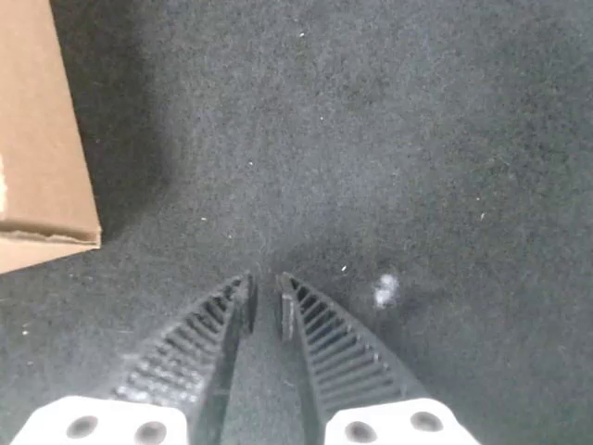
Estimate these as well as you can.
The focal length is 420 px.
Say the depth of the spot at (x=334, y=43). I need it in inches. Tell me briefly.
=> The distance from the camera to the spot at (x=334, y=43) is 5.8 inches.
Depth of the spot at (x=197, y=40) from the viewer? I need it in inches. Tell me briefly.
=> In this image, the depth of the spot at (x=197, y=40) is roughly 5.9 inches.
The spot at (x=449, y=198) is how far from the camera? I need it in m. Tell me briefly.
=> Along the camera's viewing axis, the spot at (x=449, y=198) is 0.140 meters out.
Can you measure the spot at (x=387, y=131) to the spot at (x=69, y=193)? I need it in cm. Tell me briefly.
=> The distance from the spot at (x=387, y=131) to the spot at (x=69, y=193) is 10.4 centimeters.
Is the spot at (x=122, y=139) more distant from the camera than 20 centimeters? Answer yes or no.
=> No.
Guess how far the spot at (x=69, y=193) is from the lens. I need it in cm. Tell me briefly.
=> The spot at (x=69, y=193) is at a depth of 12.9 centimeters.
